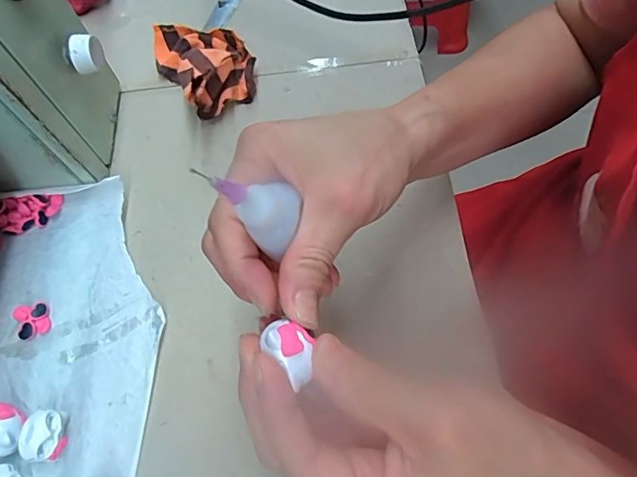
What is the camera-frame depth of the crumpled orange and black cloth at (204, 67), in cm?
40.1
